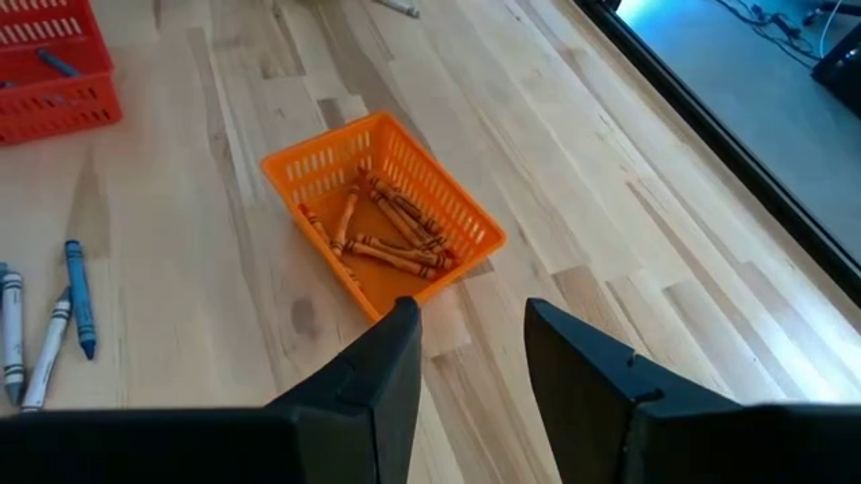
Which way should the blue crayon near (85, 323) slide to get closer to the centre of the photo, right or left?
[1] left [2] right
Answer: 2
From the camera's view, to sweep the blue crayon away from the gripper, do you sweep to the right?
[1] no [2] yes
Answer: 1
